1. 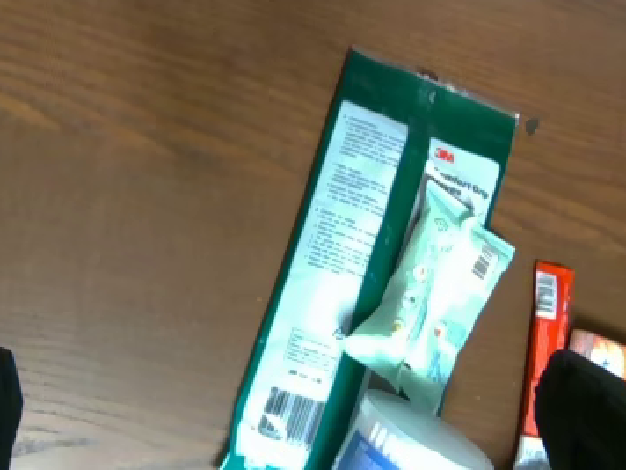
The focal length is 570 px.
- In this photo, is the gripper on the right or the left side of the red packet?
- Left.
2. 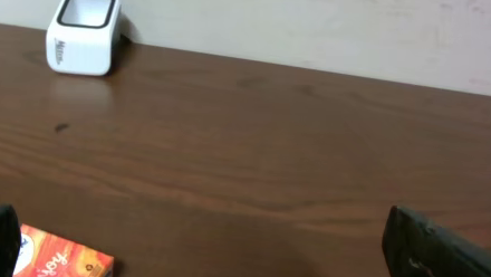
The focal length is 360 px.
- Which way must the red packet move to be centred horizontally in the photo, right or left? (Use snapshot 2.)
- Right.
